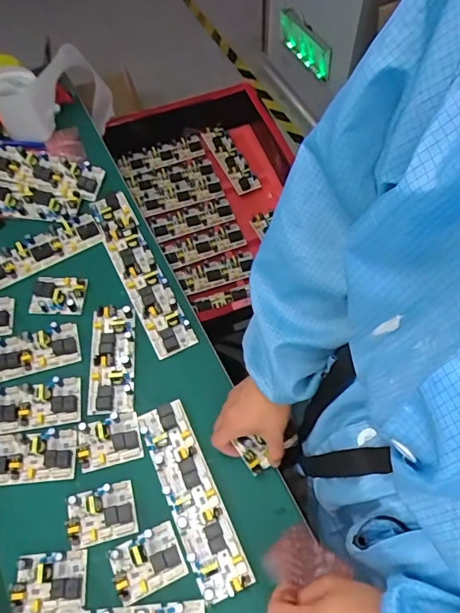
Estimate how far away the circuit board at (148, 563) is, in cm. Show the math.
Edges: (113, 582), (179, 546)
True span ≈ 8.8 cm
Span in the image = √((179 - 113)² + (582 - 546)²) = 75 px
Focal length ≈ 470 px
Distance = focal length × true span / span in the image = 470 × 8.8 / 75 = 55.1 cm
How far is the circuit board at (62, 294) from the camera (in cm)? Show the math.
Edges: (31, 295), (85, 296)
True span ≈ 8.4 cm
Span in the image = √((85 - 31)² + (296 - 295)²) = 54 px
Distance = focal length × true span / span in the image = 470 × 8.4 / 54 = 73.1 cm
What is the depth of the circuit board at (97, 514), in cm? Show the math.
Edges: (65, 525), (135, 505)
True span ≈ 8.9 cm
Span in the image = √((135 - 65)² + (525 - 505)²) = 73 px
Distance = focal length × true span / span in the image = 470 × 8.9 / 73 = 57.3 cm
